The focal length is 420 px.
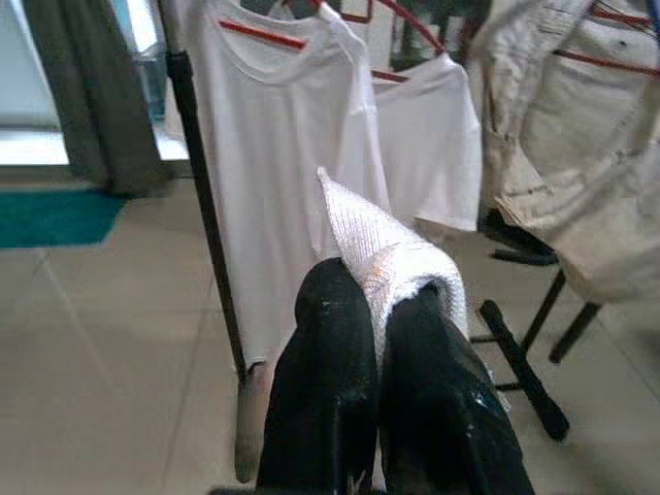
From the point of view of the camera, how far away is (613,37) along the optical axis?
0.628 metres

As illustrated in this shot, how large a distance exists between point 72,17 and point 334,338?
1.566 meters

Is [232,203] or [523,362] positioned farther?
[523,362]

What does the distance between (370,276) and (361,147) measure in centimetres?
42.6

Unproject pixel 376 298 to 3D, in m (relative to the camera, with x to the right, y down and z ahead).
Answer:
(0.007, 0.009, 0.071)

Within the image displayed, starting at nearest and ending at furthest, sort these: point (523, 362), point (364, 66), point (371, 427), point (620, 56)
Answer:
point (371, 427) < point (364, 66) < point (620, 56) < point (523, 362)

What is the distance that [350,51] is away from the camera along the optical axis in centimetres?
44.6

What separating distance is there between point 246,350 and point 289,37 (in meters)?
0.687

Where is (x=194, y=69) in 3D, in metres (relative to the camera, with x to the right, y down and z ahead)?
(-0.204, -0.258, 0.603)

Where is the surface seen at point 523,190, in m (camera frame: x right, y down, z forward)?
(0.338, -0.104, 0.753)

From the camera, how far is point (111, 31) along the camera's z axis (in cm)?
126.5

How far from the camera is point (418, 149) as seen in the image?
1.821 ft

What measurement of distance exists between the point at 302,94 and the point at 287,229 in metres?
0.233

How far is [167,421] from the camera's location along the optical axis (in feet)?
3.155

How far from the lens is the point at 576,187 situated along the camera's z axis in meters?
0.695

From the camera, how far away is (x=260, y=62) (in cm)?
54.1

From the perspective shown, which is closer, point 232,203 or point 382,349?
point 382,349

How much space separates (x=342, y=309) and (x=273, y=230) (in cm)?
66.0

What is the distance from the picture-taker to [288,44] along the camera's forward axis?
1.661 feet

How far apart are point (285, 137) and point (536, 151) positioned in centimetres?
47.7

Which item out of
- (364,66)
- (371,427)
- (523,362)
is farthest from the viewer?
(523,362)

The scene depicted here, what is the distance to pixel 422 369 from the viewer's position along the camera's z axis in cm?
6.1

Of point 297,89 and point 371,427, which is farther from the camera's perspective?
point 297,89
